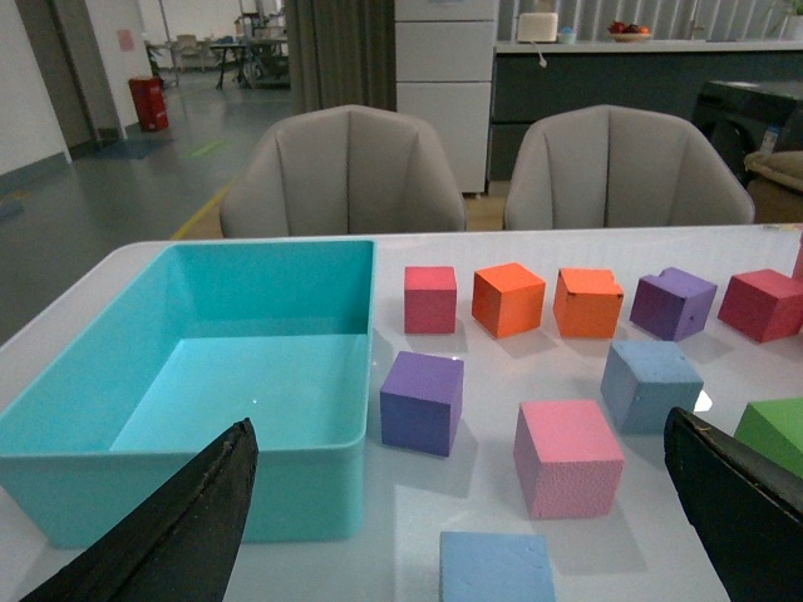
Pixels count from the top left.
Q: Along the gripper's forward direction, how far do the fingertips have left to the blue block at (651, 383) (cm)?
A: 24.9
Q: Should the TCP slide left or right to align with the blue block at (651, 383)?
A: right
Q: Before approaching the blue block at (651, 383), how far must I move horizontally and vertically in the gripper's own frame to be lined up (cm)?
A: right 19.9, down 19.1
